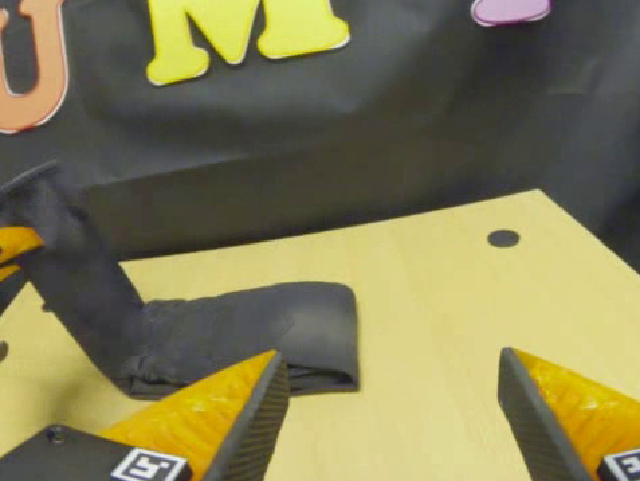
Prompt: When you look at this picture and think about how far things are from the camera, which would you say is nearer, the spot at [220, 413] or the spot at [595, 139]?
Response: spot at [220, 413]

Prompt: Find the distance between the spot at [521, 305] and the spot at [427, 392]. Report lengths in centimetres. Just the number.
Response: 19.1

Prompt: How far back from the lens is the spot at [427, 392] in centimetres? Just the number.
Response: 43.8

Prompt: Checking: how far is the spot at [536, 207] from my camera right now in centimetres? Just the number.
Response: 72.8

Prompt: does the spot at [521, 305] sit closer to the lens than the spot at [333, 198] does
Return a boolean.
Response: True

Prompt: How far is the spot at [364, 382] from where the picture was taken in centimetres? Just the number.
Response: 47.8

